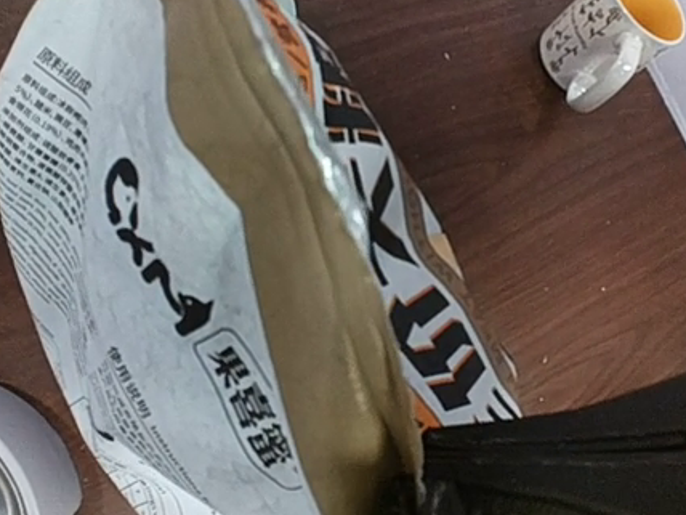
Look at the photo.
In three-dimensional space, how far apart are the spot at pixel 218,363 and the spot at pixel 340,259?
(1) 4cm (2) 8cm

1

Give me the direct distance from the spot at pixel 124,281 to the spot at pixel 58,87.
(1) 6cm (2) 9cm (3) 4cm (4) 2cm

1

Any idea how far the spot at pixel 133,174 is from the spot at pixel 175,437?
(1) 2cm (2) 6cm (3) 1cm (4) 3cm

2

